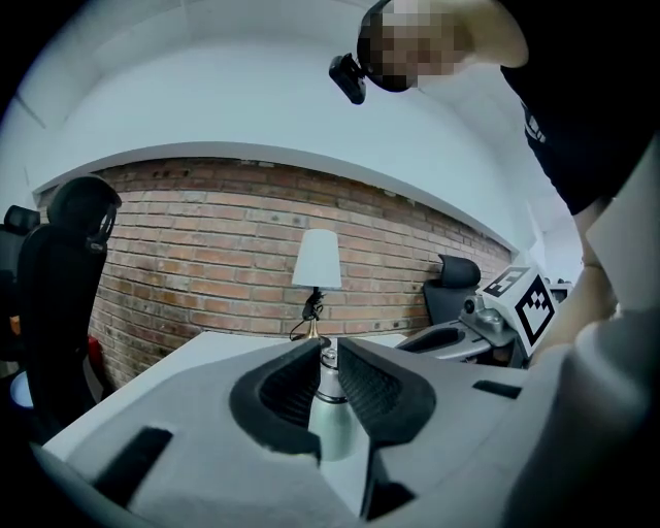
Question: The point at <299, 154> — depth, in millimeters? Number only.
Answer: 513

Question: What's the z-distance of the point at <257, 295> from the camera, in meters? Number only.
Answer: 0.540

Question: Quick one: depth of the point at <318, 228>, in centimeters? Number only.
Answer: 63.4

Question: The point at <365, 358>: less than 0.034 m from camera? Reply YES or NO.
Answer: NO

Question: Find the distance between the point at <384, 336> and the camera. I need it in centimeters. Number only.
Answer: 64.2

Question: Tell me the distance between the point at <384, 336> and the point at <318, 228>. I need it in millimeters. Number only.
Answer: 562

